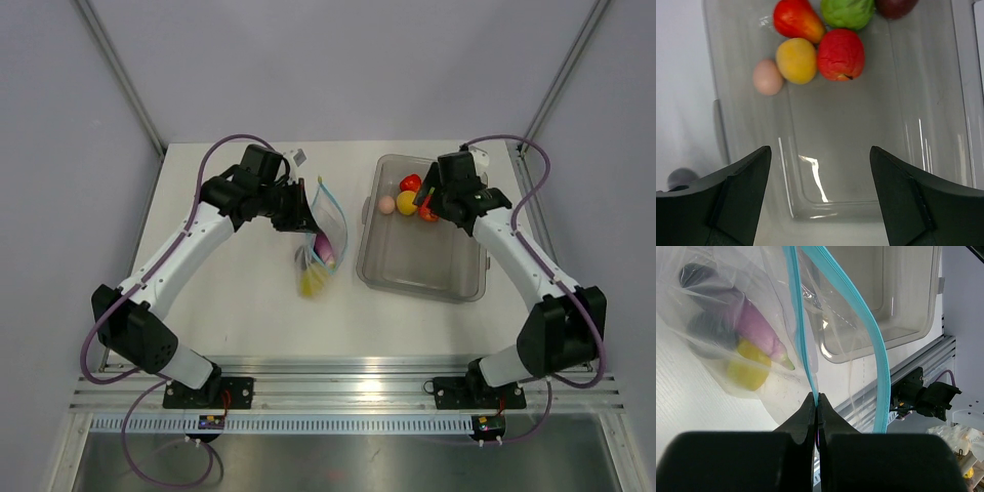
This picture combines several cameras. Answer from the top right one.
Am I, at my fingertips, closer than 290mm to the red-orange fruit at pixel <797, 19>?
yes
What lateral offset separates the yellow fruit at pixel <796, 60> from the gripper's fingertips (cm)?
left by 3.3cm
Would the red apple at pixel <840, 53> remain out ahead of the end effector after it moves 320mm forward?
no
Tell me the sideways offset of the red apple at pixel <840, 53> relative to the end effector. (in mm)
right by 26mm
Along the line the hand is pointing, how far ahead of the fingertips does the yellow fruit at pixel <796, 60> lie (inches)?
about 6.3in
